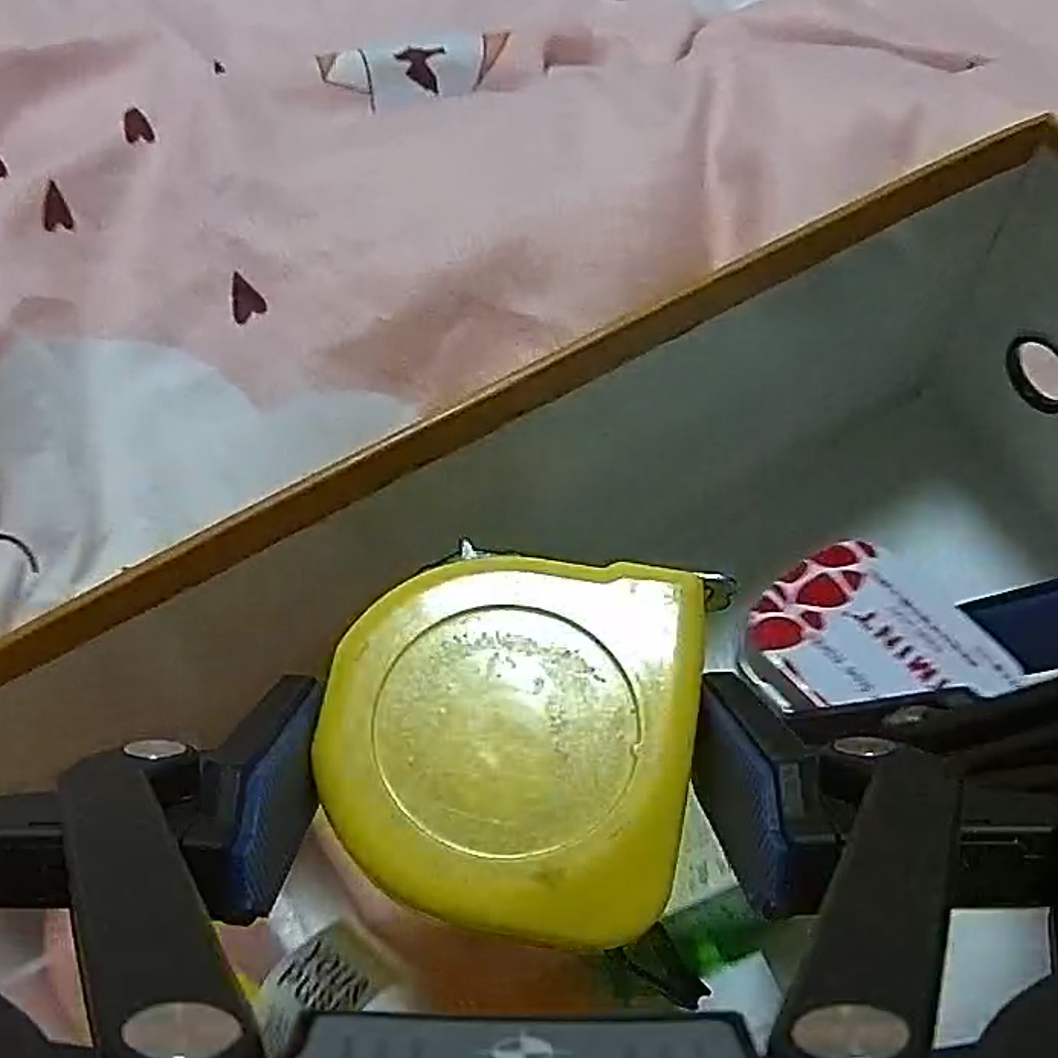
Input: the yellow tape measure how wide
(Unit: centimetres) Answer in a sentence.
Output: Side to side, the width of the yellow tape measure is about 4.4 cm.
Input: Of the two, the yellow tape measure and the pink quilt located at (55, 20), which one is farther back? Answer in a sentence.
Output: Checking the yellow tape measure against the pink quilt, the farther from the camera turns out to be the pink quilt.
